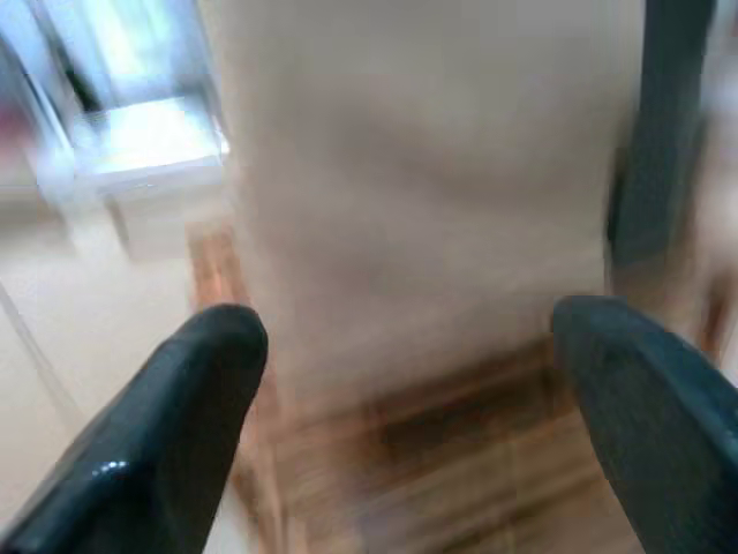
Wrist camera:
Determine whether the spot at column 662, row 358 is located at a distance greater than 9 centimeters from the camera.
No
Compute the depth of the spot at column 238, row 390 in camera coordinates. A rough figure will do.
9 centimeters
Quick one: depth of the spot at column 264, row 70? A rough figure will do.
28 centimeters
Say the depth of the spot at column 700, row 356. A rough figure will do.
7 centimeters
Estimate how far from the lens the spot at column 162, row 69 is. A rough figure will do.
92 centimeters
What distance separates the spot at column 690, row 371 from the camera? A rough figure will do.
7 centimeters
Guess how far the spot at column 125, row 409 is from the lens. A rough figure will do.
6 centimeters
